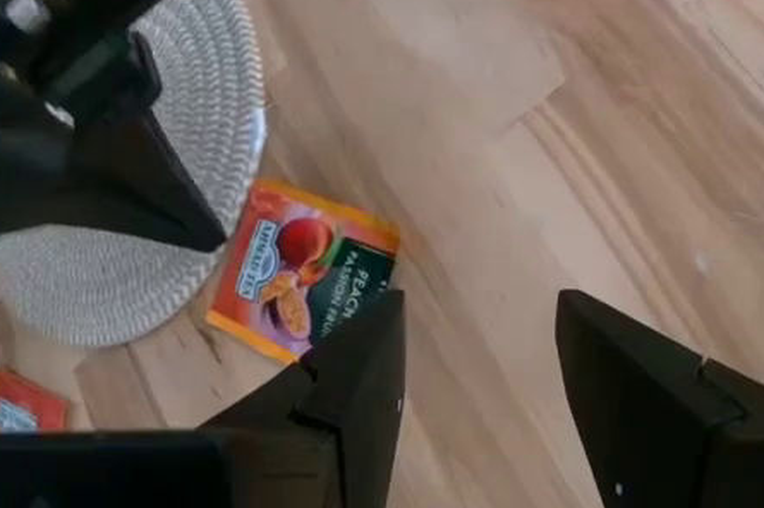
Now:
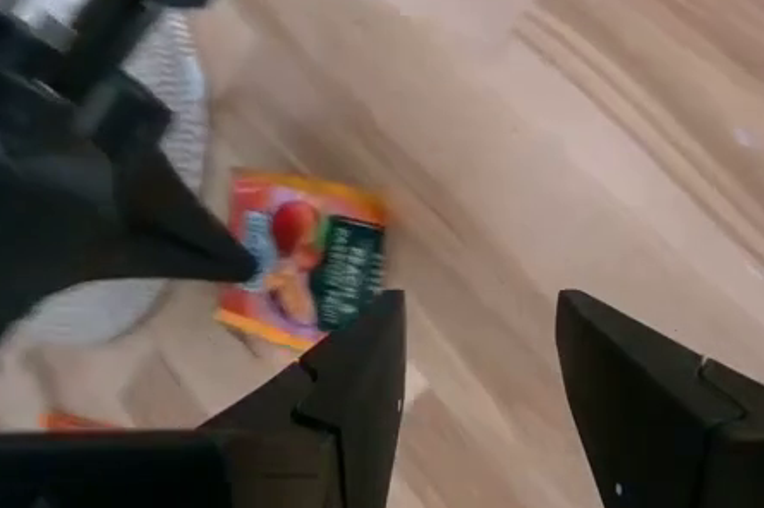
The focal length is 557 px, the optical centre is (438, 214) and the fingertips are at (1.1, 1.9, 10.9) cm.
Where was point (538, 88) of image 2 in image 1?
[532, 173]
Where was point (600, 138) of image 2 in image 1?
[576, 230]
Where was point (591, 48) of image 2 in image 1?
[586, 151]
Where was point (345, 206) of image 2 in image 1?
[361, 231]
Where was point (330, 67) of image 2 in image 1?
[349, 106]
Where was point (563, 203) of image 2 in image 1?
[532, 284]
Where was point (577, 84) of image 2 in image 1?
[567, 179]
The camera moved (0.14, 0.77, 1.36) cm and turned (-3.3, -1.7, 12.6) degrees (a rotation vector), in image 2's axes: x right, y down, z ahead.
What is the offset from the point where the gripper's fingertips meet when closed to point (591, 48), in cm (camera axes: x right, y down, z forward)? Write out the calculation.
Same point in image 1: (586, 151)
Lens distortion: small
Corrected for the turn = (586, 151) rotated by (3.3, 1.7, -12.6) degrees = (584, 85)
Shift in y = 85 - 48 = 37 px
Pixels from centre = 85 - 214 = -129 px
Depth = (focal length * move down - pixels from centre * move ahead) / shift = (557 * 0.77 - (-129) * 1.36) / 37 = (428.89 - (-175.44)) / 37 = 604.33 / 37 = 16.3 cm
Right of the camera = (x - centre x) * depth / focal length = (591 - 438) * 16.3 / 557 = 4.5 cm
Down from the camera = (y - centre y) * depth / focal length = (48 - 214) * 16.3 / 557 = -4.9 cm
From the fingertips = (right, down, depth) - fingertips = (4.5, -4.9, 16.3) - (1.1, 1.9, 10.9) = (3.4, -6.8, 5.4) cm
Would closing now pinch that exact spot? no
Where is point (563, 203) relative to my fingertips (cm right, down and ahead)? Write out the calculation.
Same point in image 1: (532, 284)
Lens distortion: small
Corrected for the turn = (532, 284) rotated by (3.3, 1.7, -12.6) degrees = (558, 228)
Shift in y = 228 - 203 = 25 px
Pixels from centre = 228 - 214 = 14 px
Depth = (focal length * move down - pixels from centre * move ahead) / shift = (557 * 0.77 - 14 * 1.36) / 25 = (428.89 - 19.04) / 25 = 409.85 / 25 = 16.4 cm
Right of the camera = (x - centre x) * depth / focal length = (563 - 438) * 16.4 / 557 = 3.7 cm
Down from the camera = (y - centre y) * depth / focal length = (203 - 214) * 16.4 / 557 = -0.3 cm
From the fingertips = (right, down, depth) - fingertips = (3.7, -0.3, 16.4) - (1.1, 1.9, 10.9) = (2.6, -2.2, 5.5) cm
Would closing now pinch that exact spot? no
